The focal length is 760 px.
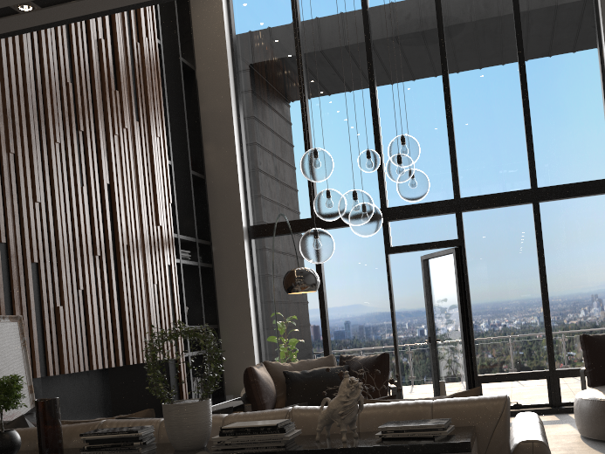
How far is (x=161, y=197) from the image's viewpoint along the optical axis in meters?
7.87

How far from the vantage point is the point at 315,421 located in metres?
3.36

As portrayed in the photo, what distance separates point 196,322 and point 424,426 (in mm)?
6210

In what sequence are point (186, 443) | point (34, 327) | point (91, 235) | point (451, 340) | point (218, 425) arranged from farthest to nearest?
1. point (451, 340)
2. point (91, 235)
3. point (34, 327)
4. point (218, 425)
5. point (186, 443)

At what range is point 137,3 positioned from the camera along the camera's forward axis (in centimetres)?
345

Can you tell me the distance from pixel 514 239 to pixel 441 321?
1.36 metres

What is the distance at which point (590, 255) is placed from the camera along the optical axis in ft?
28.0

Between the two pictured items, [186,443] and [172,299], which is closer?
[186,443]

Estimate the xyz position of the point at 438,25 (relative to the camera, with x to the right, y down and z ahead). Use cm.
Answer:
(158, -231, 917)

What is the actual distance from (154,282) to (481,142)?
163 inches

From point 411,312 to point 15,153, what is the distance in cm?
2191

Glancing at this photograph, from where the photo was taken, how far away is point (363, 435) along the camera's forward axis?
10.4ft

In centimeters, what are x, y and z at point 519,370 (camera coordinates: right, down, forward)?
(247, 164, 860)

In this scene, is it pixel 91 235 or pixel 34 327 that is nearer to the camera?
pixel 34 327

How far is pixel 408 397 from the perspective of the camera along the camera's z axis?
37.5ft

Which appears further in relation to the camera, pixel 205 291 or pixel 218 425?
pixel 205 291

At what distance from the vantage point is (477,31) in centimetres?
915

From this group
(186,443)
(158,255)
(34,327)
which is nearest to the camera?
(186,443)

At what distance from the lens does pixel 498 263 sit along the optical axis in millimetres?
8791

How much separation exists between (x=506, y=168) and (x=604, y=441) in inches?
141

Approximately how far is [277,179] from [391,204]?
1473mm

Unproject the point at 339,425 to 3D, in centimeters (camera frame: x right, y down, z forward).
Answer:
(15, 81, 306)

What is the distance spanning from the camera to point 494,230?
8.84 metres
